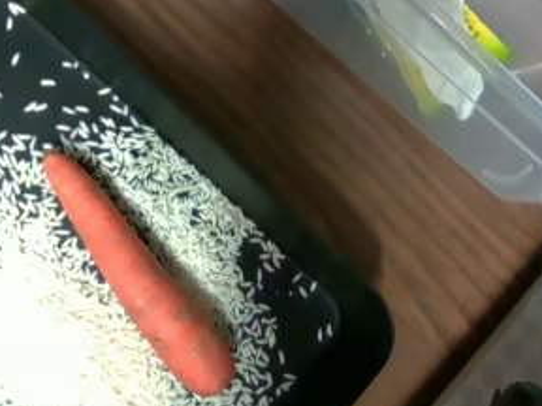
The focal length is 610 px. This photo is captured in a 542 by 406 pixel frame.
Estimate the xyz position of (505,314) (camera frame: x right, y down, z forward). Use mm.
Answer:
(132, 64, 364)

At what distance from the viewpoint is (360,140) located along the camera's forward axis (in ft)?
1.106

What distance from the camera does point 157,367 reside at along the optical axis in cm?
29.9

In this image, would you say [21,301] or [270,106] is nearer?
[21,301]

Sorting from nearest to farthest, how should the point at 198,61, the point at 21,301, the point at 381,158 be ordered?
1. the point at 21,301
2. the point at 198,61
3. the point at 381,158

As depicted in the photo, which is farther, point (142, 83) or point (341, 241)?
point (341, 241)

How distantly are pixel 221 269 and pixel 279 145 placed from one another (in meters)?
0.072

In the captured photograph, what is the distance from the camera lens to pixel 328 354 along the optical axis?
0.326 meters

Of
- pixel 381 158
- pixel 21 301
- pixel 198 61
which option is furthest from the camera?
pixel 381 158

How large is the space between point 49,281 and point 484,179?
23.8cm

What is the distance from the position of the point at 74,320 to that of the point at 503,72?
217 mm

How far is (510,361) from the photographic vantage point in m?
0.359

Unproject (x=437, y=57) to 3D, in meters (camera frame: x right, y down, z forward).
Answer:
(0.068, -0.060, 0.262)

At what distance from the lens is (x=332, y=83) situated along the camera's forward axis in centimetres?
33.2

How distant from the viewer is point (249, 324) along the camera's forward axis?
0.314m

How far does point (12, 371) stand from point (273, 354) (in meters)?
0.130

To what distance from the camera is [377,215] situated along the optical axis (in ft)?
1.115

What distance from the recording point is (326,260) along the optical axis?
1.009 ft

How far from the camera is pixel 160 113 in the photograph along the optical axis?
0.952 ft

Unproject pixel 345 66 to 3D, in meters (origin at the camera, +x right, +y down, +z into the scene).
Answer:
(0.039, -0.073, 0.335)

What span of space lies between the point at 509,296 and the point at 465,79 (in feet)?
0.509

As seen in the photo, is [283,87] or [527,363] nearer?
[283,87]

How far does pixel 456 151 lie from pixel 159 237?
166 mm
